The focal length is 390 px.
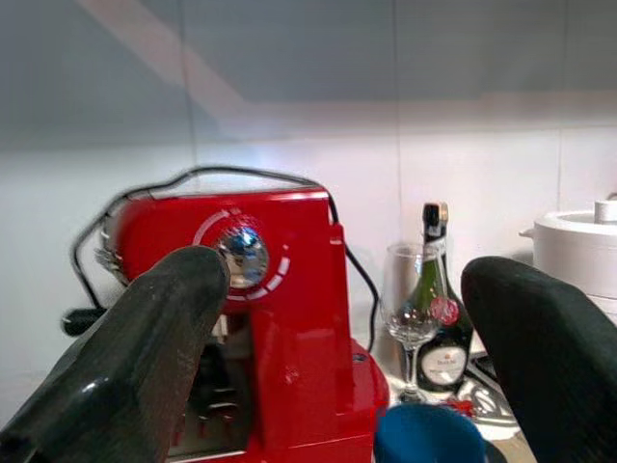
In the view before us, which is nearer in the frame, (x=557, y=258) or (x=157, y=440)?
(x=157, y=440)

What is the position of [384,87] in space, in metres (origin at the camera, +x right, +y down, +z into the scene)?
(0.102, -0.203, 0.550)

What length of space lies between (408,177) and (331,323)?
305 millimetres

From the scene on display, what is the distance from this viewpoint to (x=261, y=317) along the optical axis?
33.4cm

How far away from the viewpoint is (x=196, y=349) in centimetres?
8.3

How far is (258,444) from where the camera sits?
36.7cm

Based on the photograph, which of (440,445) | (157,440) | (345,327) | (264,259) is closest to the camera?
(157,440)

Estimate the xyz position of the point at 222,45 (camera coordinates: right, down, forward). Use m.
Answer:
(-0.113, -0.235, 0.494)

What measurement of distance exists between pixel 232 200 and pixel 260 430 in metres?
0.213

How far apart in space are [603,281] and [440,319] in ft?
0.585

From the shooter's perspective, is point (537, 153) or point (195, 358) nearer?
point (195, 358)

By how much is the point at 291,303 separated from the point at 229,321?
0.317 ft

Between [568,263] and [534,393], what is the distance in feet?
1.495

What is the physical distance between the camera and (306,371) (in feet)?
1.134

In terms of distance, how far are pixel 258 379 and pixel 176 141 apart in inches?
12.35

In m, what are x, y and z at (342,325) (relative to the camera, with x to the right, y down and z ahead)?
(0.031, 0.094, 0.393)

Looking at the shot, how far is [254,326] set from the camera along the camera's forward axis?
0.336 m

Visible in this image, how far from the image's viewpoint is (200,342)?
0.084 metres

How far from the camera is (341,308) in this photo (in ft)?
1.285

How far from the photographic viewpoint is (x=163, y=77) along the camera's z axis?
48.3cm

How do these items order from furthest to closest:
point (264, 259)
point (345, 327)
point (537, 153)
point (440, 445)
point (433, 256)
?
point (537, 153) > point (433, 256) > point (345, 327) > point (264, 259) > point (440, 445)

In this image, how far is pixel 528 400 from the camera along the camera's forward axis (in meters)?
0.077

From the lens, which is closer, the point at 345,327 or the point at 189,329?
the point at 189,329
